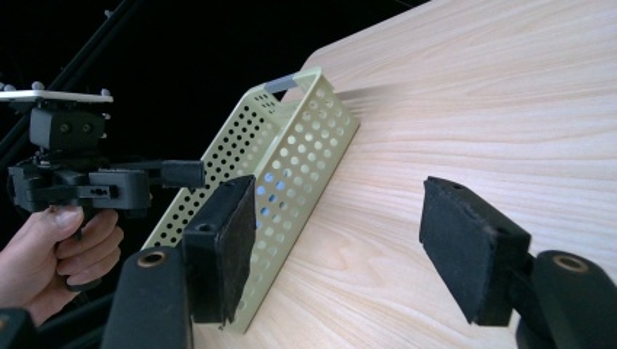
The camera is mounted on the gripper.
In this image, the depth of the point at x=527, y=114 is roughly 0.230 m.
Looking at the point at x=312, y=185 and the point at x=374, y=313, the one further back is the point at x=312, y=185.
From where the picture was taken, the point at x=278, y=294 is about 0.315 m away.
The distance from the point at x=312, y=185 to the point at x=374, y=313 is 0.151 m.
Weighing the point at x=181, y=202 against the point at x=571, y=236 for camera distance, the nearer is the point at x=571, y=236.
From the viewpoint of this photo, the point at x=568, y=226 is 0.175 m away.
